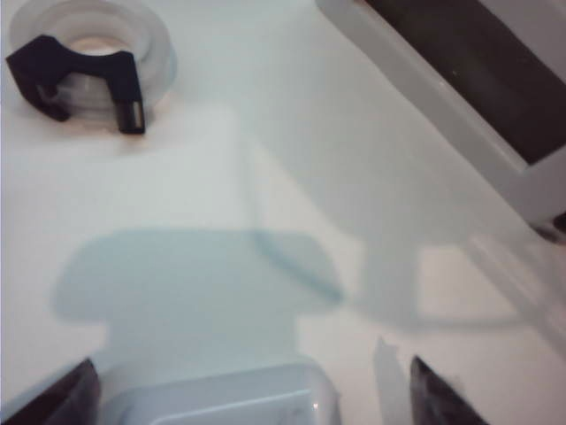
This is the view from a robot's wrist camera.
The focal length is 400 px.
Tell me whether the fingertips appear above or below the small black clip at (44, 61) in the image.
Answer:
below
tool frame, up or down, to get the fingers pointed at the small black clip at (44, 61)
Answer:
up
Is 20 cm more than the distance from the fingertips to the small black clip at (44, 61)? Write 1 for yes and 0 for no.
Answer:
1
